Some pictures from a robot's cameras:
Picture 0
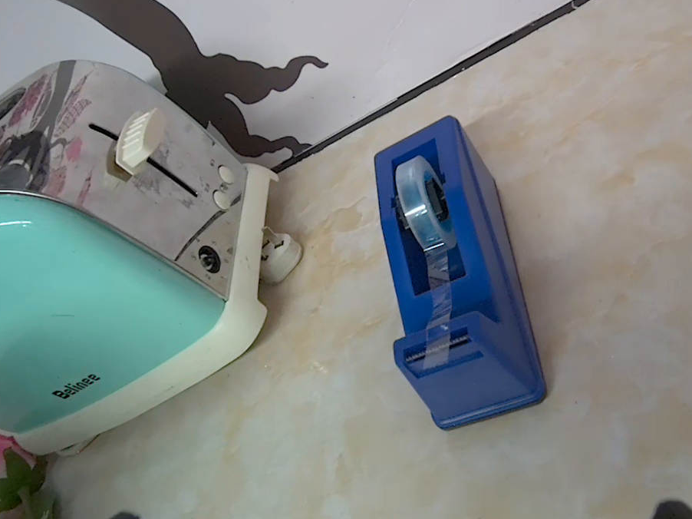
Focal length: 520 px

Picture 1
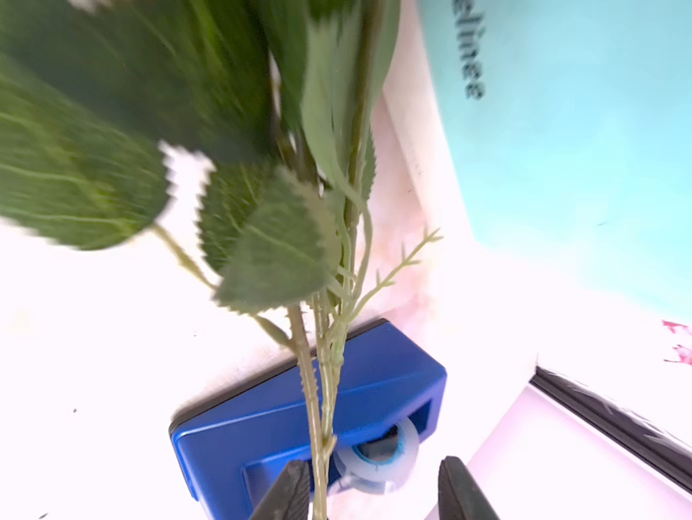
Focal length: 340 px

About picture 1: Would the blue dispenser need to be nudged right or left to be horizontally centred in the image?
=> Right
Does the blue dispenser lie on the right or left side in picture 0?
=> Right
